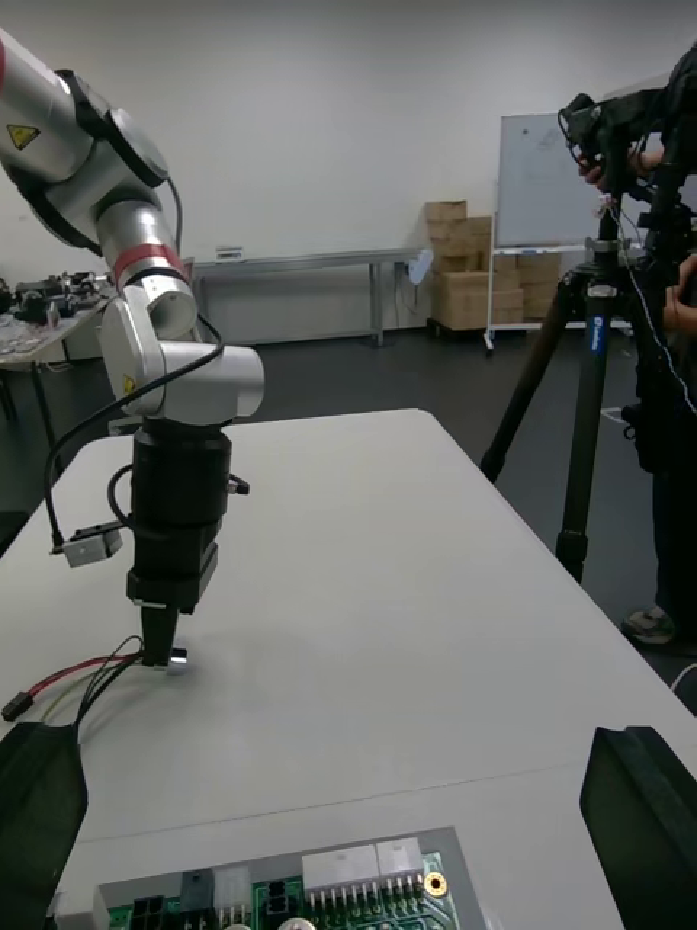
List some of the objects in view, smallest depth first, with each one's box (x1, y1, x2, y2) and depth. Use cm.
black tripod: [481, 212, 635, 581]; 96.6 cm
whiteboard: [495, 113, 598, 247]; 445.9 cm
cardboard box: [494, 256, 518, 273]; 482.2 cm
cardboard box: [494, 270, 521, 291]; 487.7 cm
cardboard box: [492, 289, 524, 317]; 493.9 cm
cardboard box: [523, 282, 556, 305]; 496.4 cm
cardboard box: [466, 217, 492, 238]; 496.4 cm
cardboard box: [425, 201, 468, 222]; 496.8 cm
cardboard box: [431, 288, 488, 331]; 499.3 cm
cardboard box: [492, 307, 524, 324]; 499.5 cm
cardboard box: [524, 299, 552, 320]; 501.7 cm
grey metal table: [193, 248, 423, 347]; 501.9 cm
cardboard box: [427, 219, 469, 243]; 503.8 cm
cardboard box: [433, 253, 481, 273]; 514.5 cm

